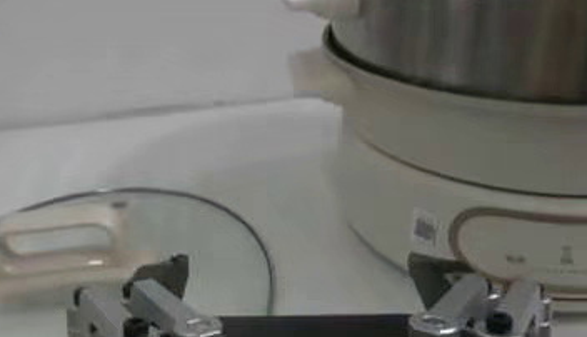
(1) Can you tell how far the spot at <97, 47> is from the camera? Answer in a sentence.
Solution: The depth at the spot at <97, 47> is 635 mm.
(2) Quick check: how far is the spot at <482, 197> from the spot at <190, 74>? Answer in a sentence.
Solution: Taking depth into account, the spot at <482, 197> and the spot at <190, 74> are 440 mm apart.
(3) What's the depth to the spot at <287, 294>? Answer in a sentence.
Solution: In camera coordinates, the spot at <287, 294> has a depth of 384 mm.
(4) distance from camera to the cover at <52, 306>? Answer in a sentence.
Solution: The depth at the cover at <52, 306> is 378 mm.
(5) How far is it from the spot at <205, 110> over to the cover at <52, 306>? Answer in a sentence.
Solution: The cover at <52, 306> lies at a distance from the spot at <205, 110> of about 347 mm.
(6) Of the spot at <190, 74> and the spot at <449, 89>, which lies nearer to the camera? Answer in a sentence.
Solution: Weighing the spot at <190, 74> against the spot at <449, 89> for camera distance, the nearer is the spot at <449, 89>.
(7) How far do you reckon the spot at <97, 47> is from the spot at <144, 75>? Answer in a sentence.
Solution: The distance of the spot at <97, 47> from the spot at <144, 75> is about 64 mm.
(8) Work out whether the spot at <205, 110> or the spot at <482, 197> is the more distant one. Answer in a sentence.
Solution: Between the spot at <205, 110> and the spot at <482, 197>, the object deeper in the scene is the spot at <205, 110>.
